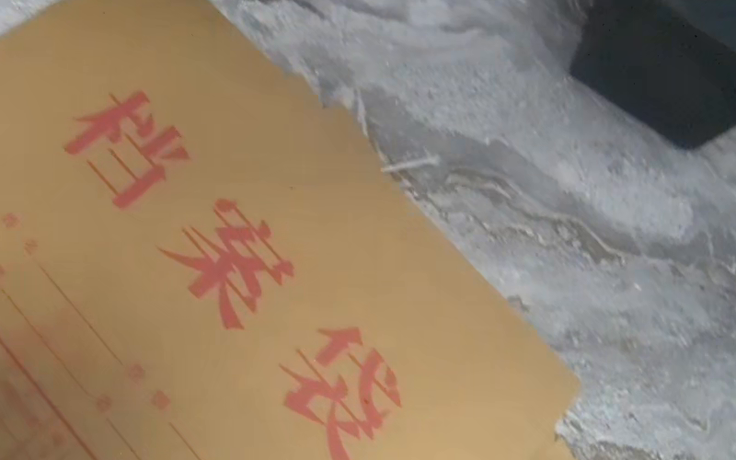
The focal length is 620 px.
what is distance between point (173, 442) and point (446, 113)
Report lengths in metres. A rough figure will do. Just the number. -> 0.18
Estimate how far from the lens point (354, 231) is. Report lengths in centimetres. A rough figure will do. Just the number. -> 25
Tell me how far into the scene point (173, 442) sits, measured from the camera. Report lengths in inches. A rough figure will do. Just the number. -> 7
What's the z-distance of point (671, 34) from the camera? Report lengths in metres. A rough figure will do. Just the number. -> 0.33
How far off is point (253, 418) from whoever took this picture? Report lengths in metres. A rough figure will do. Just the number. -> 0.21
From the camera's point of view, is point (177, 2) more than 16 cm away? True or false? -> True
